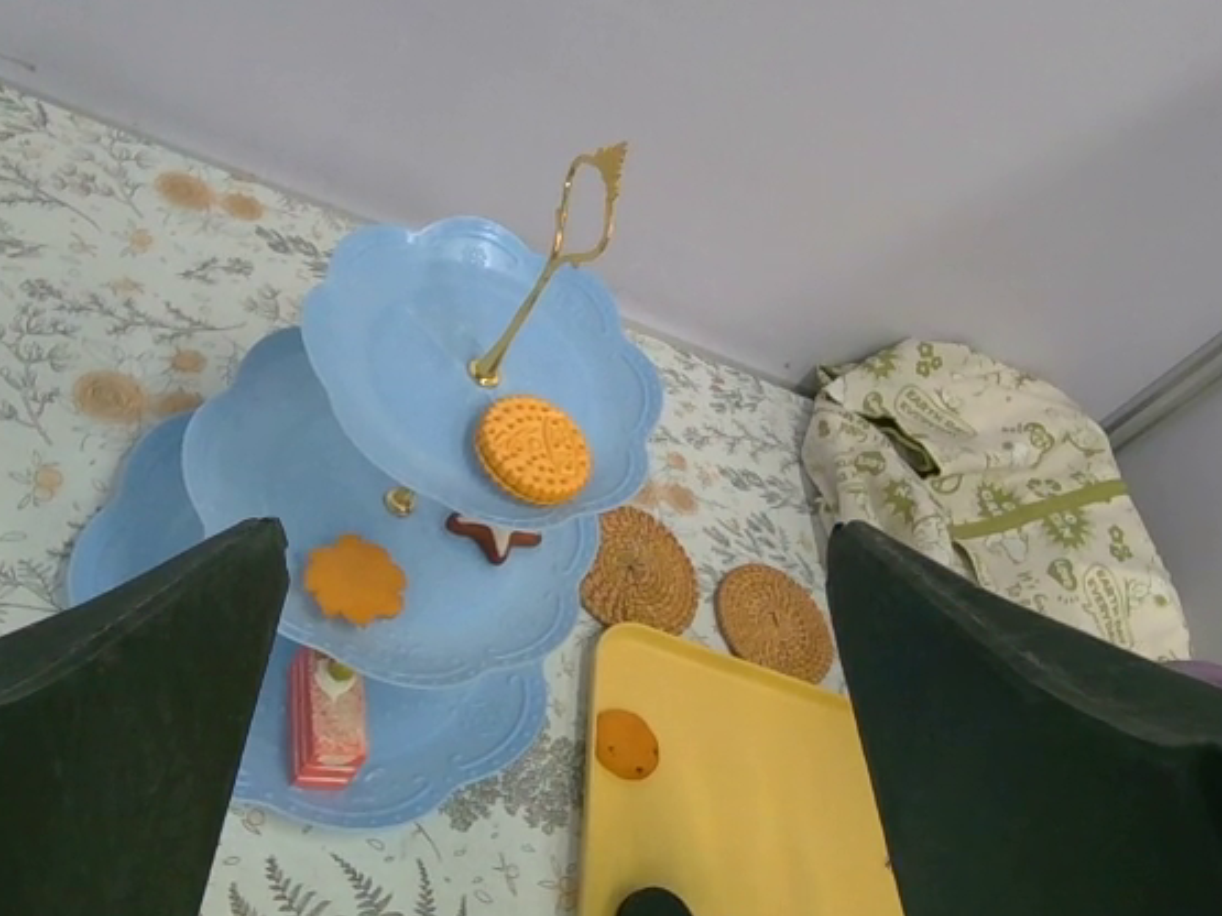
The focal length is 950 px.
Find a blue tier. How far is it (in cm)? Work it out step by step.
Location: (408, 311)
Edges: (317, 288), (646, 456)
Span in the image = sqrt((646 - 317)^2 + (456 - 288)^2) = 369 px
Real span: about 15.0 cm
Depth = focal length * real span / span in the image = 950 * 15.0 / 369 = 38.6 cm
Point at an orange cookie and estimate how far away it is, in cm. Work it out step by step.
Location: (531, 445)
Edges: (482, 416), (585, 485)
Span in the image = sqrt((585 - 482)^2 + (485 - 416)^2) = 124 px
Real span: about 4.8 cm
Depth = focal length * real span / span in the image = 950 * 4.8 / 124 = 36.8 cm
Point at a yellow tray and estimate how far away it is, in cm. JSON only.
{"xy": [740, 829], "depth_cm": 55.7}
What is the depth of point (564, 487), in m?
0.362
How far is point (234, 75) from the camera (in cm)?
68.1
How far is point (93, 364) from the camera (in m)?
0.547
